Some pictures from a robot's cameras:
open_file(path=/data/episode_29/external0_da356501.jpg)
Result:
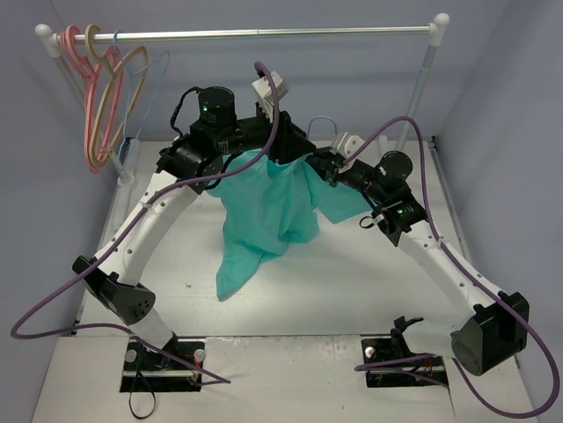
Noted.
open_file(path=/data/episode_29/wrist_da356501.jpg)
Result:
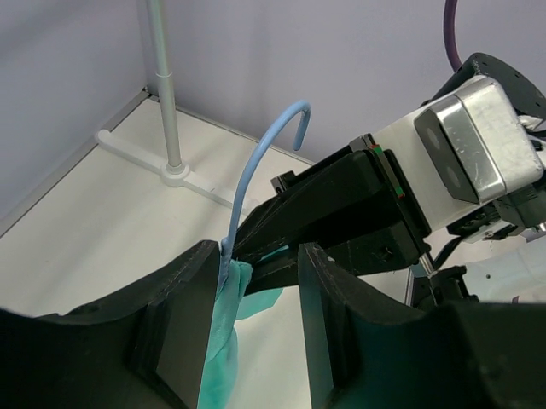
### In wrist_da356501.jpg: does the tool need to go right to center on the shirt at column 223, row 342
nope

